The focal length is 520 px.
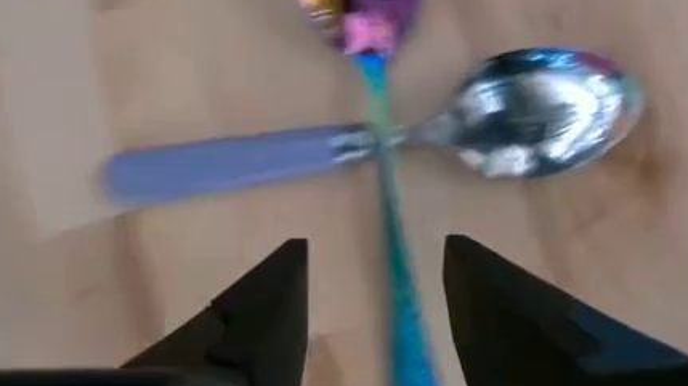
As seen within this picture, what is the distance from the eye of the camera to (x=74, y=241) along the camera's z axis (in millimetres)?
182

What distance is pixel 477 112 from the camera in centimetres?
14.2

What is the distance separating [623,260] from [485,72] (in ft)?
0.207

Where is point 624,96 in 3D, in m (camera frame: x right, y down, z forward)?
(0.075, -0.026, 0.139)

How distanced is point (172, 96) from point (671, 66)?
0.146 meters

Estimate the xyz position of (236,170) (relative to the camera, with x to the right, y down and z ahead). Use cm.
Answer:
(-3.3, -0.7, 16.1)

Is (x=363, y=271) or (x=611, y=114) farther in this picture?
(x=363, y=271)

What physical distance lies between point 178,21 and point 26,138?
0.240 ft

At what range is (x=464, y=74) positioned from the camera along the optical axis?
149mm

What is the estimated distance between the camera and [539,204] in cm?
14.7

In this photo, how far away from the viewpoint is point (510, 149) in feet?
0.461

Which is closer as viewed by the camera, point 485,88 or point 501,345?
point 501,345

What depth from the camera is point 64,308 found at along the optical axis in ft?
0.609

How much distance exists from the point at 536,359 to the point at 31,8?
19.7cm

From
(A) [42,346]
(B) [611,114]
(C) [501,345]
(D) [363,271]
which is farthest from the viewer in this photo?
(A) [42,346]

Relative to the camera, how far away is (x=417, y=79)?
151mm

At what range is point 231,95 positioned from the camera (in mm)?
165

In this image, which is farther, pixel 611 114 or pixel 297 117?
pixel 297 117

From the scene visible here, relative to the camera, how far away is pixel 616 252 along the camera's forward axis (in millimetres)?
143

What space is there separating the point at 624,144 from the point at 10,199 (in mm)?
204

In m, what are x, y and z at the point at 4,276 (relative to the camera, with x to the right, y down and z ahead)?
(-0.127, 0.031, 0.191)

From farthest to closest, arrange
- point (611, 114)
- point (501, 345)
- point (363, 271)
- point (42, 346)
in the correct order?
point (42, 346), point (363, 271), point (611, 114), point (501, 345)

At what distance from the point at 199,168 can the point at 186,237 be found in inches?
0.99
